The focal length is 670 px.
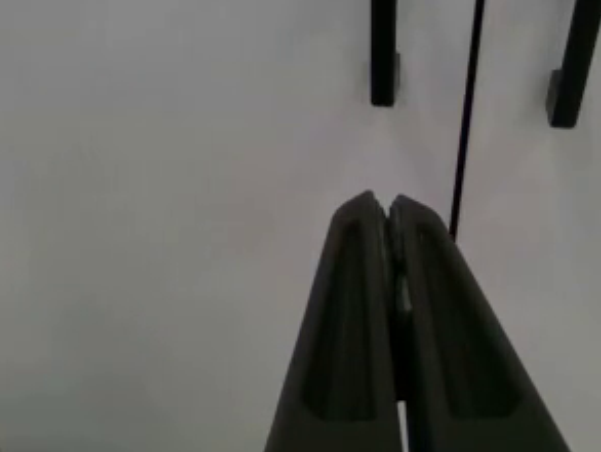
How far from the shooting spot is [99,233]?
0.402 meters

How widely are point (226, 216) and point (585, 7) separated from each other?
216 mm

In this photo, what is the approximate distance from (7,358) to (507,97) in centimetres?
41.0

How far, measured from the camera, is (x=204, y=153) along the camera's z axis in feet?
1.152

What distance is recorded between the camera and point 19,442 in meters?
0.589

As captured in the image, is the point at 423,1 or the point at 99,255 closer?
the point at 423,1

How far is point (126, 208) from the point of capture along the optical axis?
0.386 metres

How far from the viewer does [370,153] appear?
325 mm

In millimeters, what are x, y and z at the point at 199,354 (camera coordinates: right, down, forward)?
(-67, 89, 460)

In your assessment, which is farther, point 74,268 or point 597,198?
point 74,268

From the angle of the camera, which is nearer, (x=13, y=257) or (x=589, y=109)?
(x=589, y=109)

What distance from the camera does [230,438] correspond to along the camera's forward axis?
517 millimetres

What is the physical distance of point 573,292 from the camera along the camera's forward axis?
0.341 meters

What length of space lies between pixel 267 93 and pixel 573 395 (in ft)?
0.832

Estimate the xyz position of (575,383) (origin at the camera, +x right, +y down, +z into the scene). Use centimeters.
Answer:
(16.3, 9.4, 38.4)

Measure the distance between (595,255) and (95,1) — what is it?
0.266m

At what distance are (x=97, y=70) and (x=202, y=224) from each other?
0.332 ft

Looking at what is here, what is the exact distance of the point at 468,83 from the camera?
288 millimetres

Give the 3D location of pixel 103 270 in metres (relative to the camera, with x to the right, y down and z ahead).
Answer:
(-0.121, 0.028, 0.423)

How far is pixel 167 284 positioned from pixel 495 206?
209 millimetres

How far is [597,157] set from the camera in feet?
0.952
